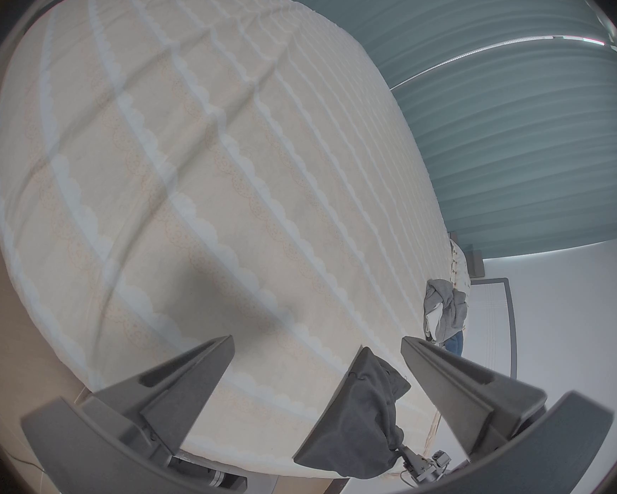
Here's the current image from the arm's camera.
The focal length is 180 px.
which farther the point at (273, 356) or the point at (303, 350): The point at (303, 350).
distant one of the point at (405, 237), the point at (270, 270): The point at (405, 237).
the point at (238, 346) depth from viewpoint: 14.7 cm.
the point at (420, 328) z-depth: 47.4 cm.
